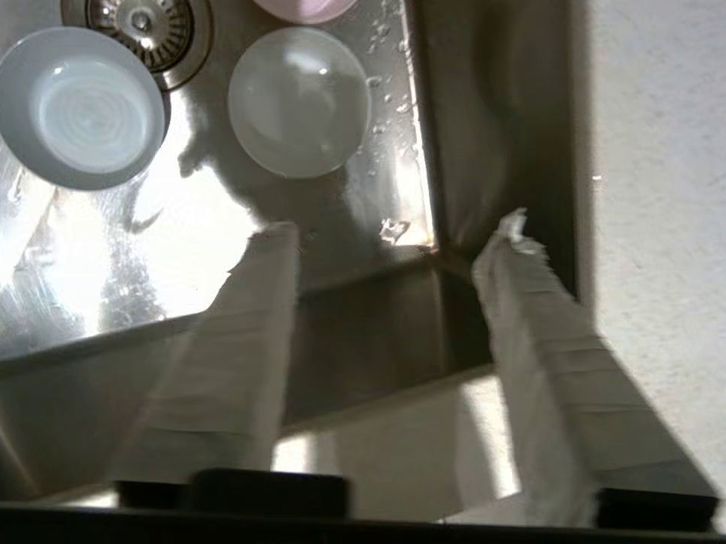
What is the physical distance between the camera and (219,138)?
17.25 inches

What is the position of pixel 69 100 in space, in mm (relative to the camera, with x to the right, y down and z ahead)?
(-243, -142, 393)

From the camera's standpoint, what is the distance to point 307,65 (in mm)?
433

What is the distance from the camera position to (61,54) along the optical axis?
0.371 m

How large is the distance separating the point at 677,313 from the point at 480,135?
0.197 m

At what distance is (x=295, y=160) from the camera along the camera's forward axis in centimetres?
45.4

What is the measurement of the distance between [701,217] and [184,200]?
0.407 meters

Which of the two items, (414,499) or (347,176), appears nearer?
(414,499)

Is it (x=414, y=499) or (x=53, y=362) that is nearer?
(x=414, y=499)

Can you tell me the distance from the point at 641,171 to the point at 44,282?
0.484 metres

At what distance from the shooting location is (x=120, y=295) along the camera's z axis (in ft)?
1.457

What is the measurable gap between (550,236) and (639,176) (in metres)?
0.070

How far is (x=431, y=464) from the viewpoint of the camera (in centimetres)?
31.5

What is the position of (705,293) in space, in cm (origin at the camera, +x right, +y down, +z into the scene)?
(23.5, 1.5, 34.2)

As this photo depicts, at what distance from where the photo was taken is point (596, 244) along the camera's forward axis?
32.6 cm

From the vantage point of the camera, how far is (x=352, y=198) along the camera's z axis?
1.572ft

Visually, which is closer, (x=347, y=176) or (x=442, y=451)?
(x=442, y=451)

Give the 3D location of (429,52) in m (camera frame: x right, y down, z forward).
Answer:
(0.060, -0.199, 0.442)

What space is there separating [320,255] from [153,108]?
19.7 cm

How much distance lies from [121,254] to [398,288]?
0.858 feet

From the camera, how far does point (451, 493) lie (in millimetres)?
320
